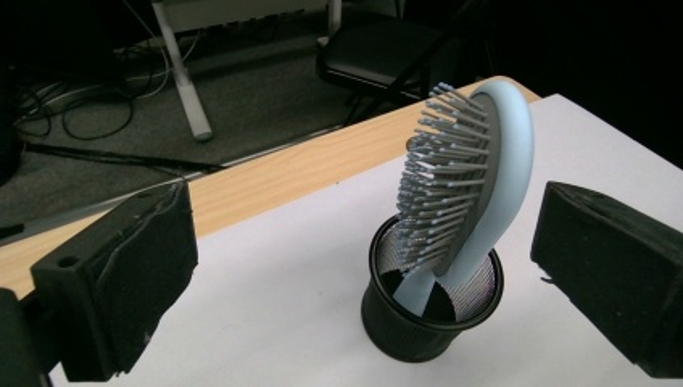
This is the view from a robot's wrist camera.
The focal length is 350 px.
### How far is pixel 28,23 from where the picture was taken in feet? Leave out the unit.
4.0

### How far does pixel 326,50 sit from pixel 7,176 in feet? Leave out the unit.
4.0

### Along the viewing direction, how far away is pixel 166,329 in feet? Leave out the unit.
1.0

### Can you tell if pixel 319,20 is more than 13 feet away from the camera? Reply YES or NO.
NO

### Of pixel 326,50 and pixel 194,183, which lies nearer to the camera?
pixel 194,183

### the depth at pixel 7,176 in feet? Leave out the unit.
4.0

